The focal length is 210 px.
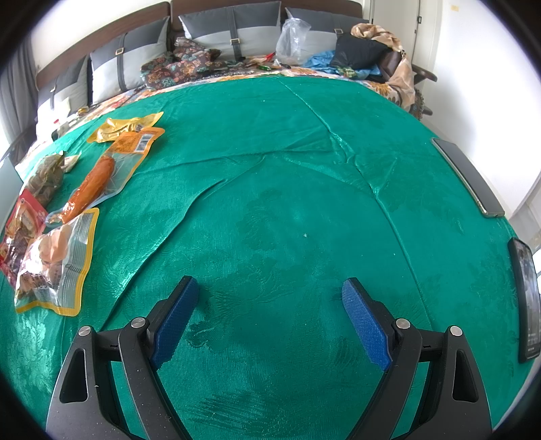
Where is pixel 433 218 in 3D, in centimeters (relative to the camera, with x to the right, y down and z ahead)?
(16.0, -0.5, 15.2)

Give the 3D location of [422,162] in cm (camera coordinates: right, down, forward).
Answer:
(20.3, -8.0, 20.7)

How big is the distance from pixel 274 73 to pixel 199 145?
77.8 cm

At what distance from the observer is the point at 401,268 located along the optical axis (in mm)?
124

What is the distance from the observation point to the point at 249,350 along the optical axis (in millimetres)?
98

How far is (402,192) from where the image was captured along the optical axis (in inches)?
6.75

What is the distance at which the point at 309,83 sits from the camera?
1.317 feet

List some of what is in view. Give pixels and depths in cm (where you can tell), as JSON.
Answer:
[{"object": "plastic bag", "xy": [292, 40]}, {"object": "sausage pack", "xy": [94, 182], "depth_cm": 16.8}]

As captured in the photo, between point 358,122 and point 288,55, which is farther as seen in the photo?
point 288,55

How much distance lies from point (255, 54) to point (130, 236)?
1.21 meters

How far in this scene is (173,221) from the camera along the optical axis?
15.3 cm

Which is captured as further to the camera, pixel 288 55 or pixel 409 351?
pixel 288 55

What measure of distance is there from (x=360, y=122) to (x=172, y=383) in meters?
0.36

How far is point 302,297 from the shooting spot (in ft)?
0.39

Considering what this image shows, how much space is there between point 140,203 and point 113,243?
0.152 ft

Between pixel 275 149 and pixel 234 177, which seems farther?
pixel 275 149

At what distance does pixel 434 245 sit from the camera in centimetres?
13.4

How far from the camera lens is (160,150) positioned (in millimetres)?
220
